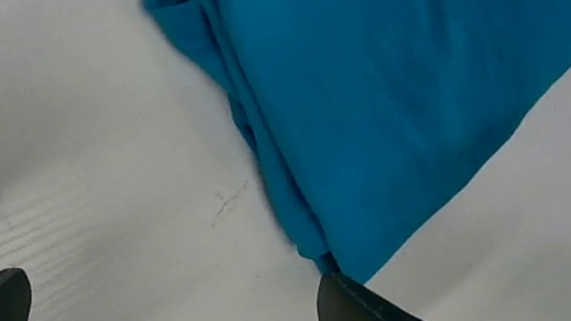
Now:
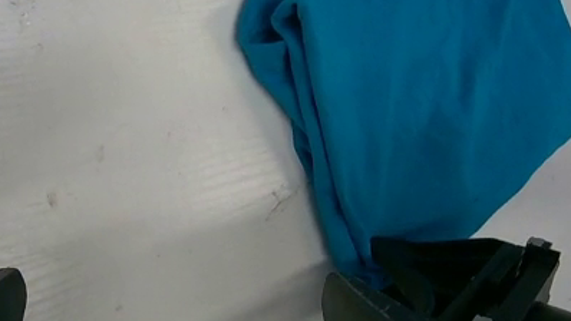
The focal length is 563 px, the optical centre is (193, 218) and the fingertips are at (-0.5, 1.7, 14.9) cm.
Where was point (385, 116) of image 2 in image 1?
[338, 72]
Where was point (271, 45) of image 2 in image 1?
[184, 5]
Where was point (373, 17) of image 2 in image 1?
out of view
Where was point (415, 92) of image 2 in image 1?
[375, 37]
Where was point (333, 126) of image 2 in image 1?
[269, 94]
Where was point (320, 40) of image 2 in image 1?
out of view
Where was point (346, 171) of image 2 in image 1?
[297, 142]
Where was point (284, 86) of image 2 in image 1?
[210, 53]
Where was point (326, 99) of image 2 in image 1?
[253, 63]
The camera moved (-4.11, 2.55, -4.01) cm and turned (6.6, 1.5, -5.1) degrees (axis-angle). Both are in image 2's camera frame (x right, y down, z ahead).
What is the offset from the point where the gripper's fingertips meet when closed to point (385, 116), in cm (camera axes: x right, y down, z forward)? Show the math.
Same point in image 1: (338, 72)
Lens distortion: small
With the camera's turn undone = (338, 72) rotated by (-6.6, -1.5, 5.1) degrees = (329, 152)
Parallax in x = 329 - 385 = -56 px
Pixels from centre = 329 - 193 = 136 px
Depth = (focal length * move right - pixels from centre * move ahead) / parallax = (563 * (-4.11) - 136 * (-4.01)) / (-56) = (-2313.93 - (-545.36)) / (-56) = -1768.57 / (-56) = 31.6 cm
Right of the camera = (x - centre x) * depth / focal length = (385 - 193) * 31.6 / 563 = 10.8 cm
Down from the camera = (y - centre y) * depth / focal length = (116 - 218) * 31.6 / 563 = -5.7 cm
From the fingertips = (right, down, depth) - fingertips = (10.8, -5.7, 31.6) - (-0.5, 1.7, 14.9) = (11.3, -7.4, 16.7) cm
Between the fingers? no
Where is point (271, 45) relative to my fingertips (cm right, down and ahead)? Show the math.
Same point in image 1: (184, 5)
Lens distortion: small
With the camera's turn undone = (184, 5) rotated by (-6.6, -1.5, 5.1) degrees = (185, 76)
Parallax in x = 185 - 271 = -86 px
Pixels from centre = 185 - 193 = -8 px
Depth = (focal length * move right - pixels from centre * move ahead) / parallax = (563 * (-4.11) - (-8) * (-4.01)) / (-86) = (-2313.93 - 32.08) / (-86) = -2346.01 / (-86) = 27.3 cm
Right of the camera = (x - centre x) * depth / focal length = (271 - 193) * 27.3 / 563 = 3.8 cm
Down from the camera = (y - centre y) * depth / focal length = (45 - 218) * 27.3 / 563 = -8.4 cm
From the fingertips = (right, down, depth) - fingertips = (3.8, -8.4, 27.3) - (-0.5, 1.7, 14.9) = (4.3, -10.1, 12.4) cm
Between the fingers? no
